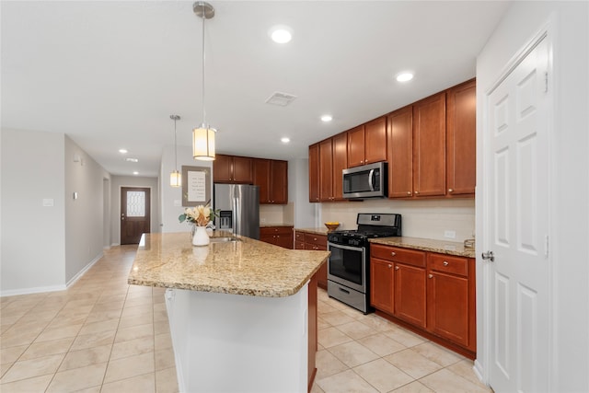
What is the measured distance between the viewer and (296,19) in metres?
1.68

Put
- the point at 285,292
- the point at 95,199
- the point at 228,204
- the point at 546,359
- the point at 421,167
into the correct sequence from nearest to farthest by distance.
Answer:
the point at 285,292
the point at 546,359
the point at 421,167
the point at 228,204
the point at 95,199

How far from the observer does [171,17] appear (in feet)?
5.41

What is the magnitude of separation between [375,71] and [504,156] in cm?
115

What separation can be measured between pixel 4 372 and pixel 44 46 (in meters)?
2.30

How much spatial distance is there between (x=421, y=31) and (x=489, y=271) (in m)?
1.59

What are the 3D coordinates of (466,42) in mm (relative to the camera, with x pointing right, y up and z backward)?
(1137, 1018, -1935)

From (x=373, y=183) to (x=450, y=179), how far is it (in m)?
0.95

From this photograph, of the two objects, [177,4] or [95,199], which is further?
[95,199]

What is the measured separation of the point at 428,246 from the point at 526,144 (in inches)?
53.4

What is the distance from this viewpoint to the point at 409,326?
2.81m

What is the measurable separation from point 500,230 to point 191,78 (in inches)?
98.2

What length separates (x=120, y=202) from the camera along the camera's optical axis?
9094mm

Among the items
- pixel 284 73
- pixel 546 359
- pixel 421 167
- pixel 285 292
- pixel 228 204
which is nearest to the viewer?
pixel 285 292

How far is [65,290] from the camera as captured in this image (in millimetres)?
4168

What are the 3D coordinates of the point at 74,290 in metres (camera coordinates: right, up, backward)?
(-3.15, -1.34, -4.18)

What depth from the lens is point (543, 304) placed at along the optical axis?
1.29 metres

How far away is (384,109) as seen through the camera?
3213mm

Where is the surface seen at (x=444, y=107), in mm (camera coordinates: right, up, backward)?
(1378, 823, -2691)

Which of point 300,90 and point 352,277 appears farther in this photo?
point 352,277

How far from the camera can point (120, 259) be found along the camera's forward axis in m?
6.70

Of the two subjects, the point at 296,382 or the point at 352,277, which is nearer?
the point at 296,382

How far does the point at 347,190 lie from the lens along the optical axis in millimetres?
3953
